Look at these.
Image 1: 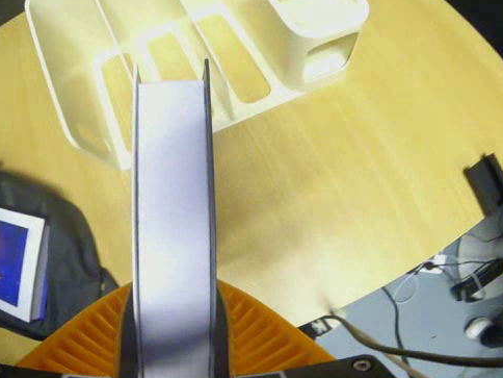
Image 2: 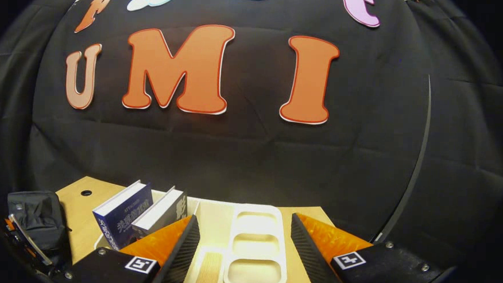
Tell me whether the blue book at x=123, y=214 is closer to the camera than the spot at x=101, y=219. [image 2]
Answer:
No
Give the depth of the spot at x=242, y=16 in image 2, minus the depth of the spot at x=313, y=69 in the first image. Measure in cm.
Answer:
8.3 cm
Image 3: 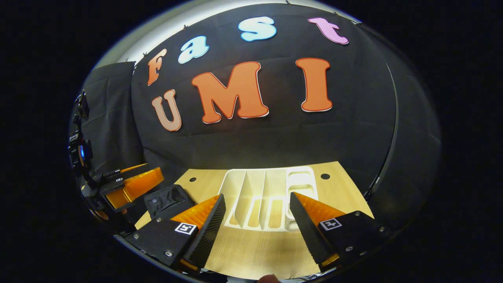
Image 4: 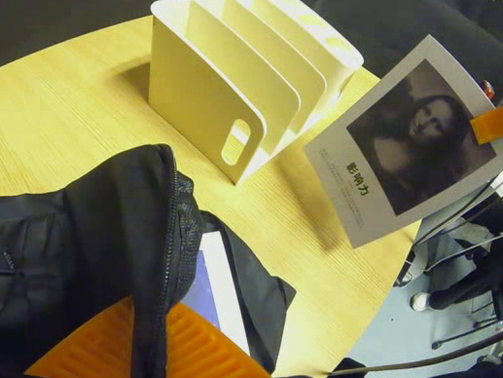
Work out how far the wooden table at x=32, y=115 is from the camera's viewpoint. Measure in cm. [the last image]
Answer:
Approximately 39.7 cm
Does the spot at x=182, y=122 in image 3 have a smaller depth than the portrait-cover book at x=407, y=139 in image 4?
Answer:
No
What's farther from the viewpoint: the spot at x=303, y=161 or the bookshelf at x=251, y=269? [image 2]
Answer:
The spot at x=303, y=161
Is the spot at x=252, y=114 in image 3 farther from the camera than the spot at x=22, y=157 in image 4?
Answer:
Yes
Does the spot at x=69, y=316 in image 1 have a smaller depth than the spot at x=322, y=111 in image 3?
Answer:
Yes
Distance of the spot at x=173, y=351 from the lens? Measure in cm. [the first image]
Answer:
Approximately 12.0 cm
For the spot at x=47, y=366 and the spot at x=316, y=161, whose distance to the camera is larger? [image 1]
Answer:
The spot at x=316, y=161
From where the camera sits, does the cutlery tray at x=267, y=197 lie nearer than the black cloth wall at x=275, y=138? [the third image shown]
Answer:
Yes
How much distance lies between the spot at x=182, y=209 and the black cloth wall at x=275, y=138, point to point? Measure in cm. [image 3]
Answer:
Approximately 59.4 cm
